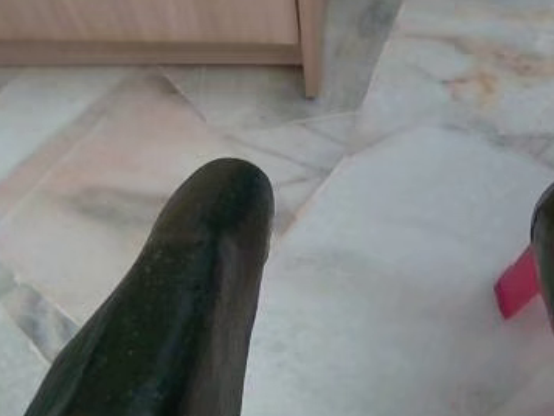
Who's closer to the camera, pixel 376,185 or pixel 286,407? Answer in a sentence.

Depth-wise, of pixel 376,185 and pixel 286,407, the nearer is pixel 286,407.

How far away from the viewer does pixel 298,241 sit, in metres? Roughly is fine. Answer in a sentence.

From where the picture was taken, pixel 298,241 is about 0.68 meters away.

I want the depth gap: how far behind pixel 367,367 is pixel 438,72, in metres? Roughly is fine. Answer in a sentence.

The camera's distance to pixel 438,72 is greater than its distance to pixel 367,367 by 0.21 meters.

